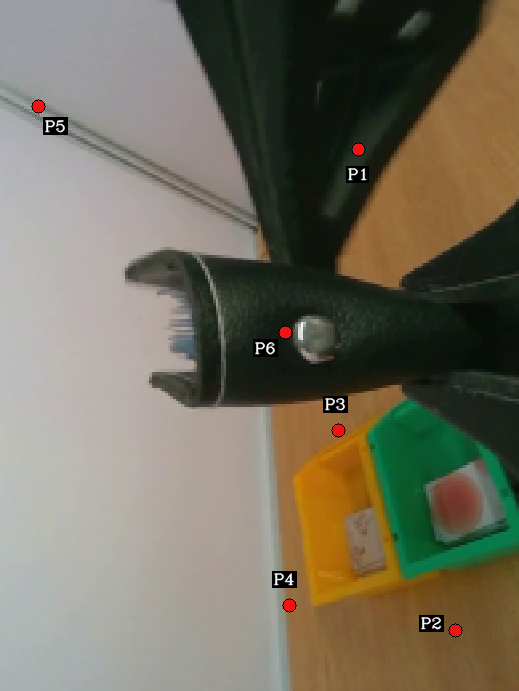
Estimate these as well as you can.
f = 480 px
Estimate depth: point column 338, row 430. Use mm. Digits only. 648
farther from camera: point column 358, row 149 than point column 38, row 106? no
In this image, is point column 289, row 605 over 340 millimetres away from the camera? yes
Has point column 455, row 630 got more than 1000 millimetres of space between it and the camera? no
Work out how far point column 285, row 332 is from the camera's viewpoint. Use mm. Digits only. 62
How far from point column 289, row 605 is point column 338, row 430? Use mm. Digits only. 234
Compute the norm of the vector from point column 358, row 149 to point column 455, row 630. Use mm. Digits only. 471
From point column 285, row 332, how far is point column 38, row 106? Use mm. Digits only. 956
